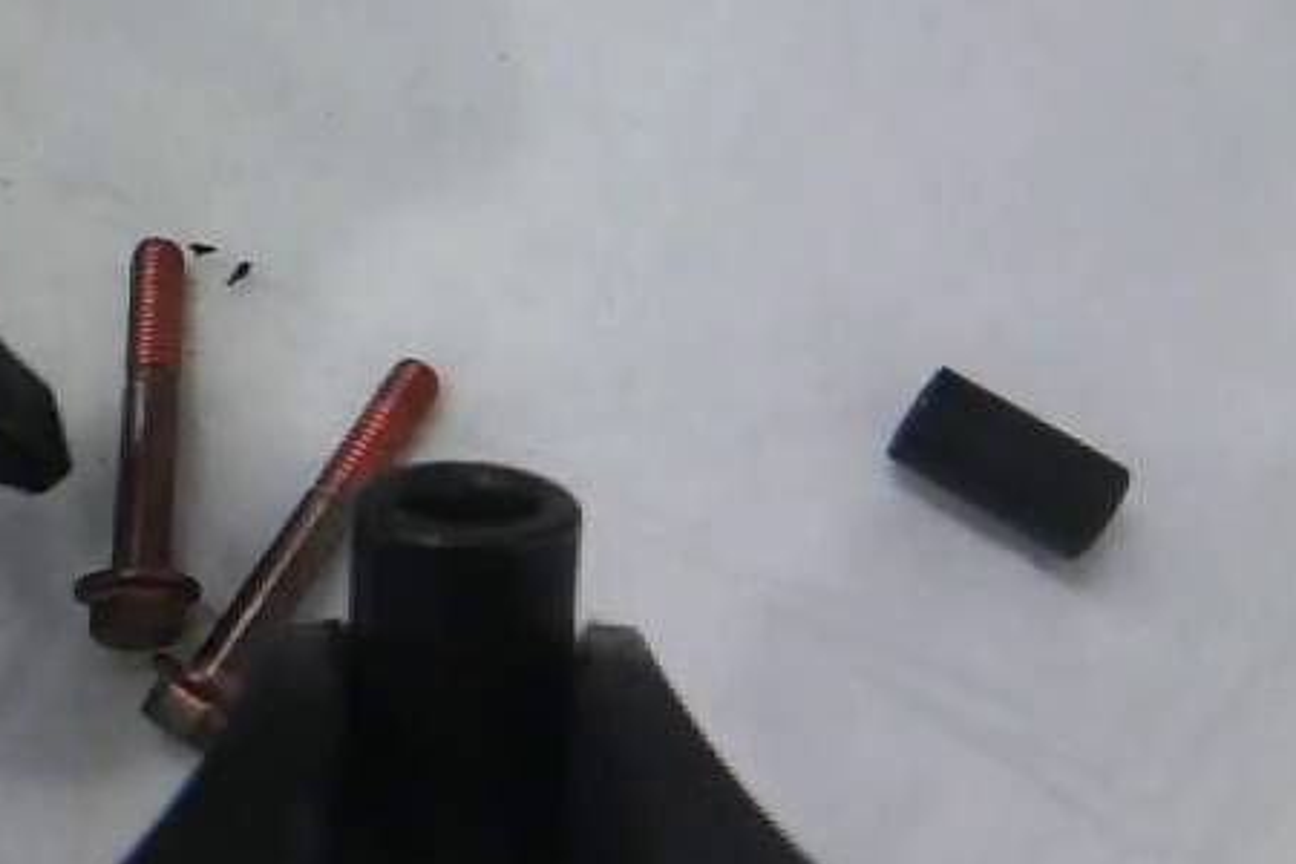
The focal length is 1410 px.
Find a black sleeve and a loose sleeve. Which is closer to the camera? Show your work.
Black sleeve: at (459, 698), depth ≈ 10.6 cm
Loose sleeve: at (1006, 462), depth ≈ 23.2 cm
Comparison: 10.6 < 23.2
Closer: black sleeve
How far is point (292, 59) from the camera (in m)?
0.28
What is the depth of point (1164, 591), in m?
0.24
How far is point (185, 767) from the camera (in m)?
0.23
